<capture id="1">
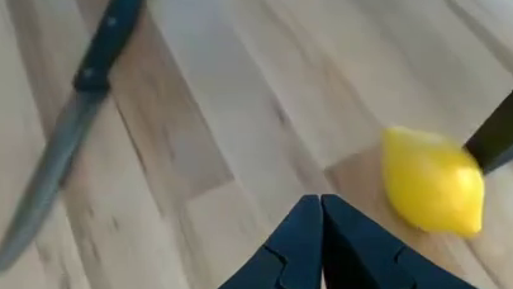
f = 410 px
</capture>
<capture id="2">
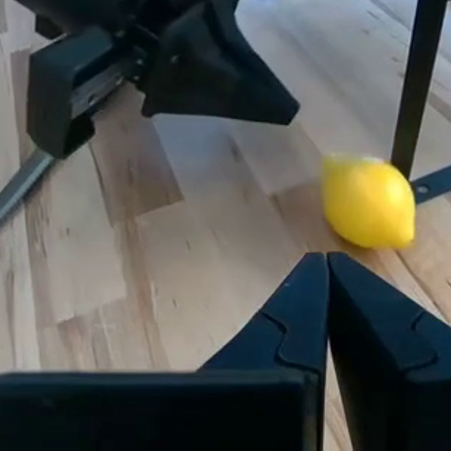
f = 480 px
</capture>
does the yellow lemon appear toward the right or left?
right
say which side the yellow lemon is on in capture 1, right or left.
right
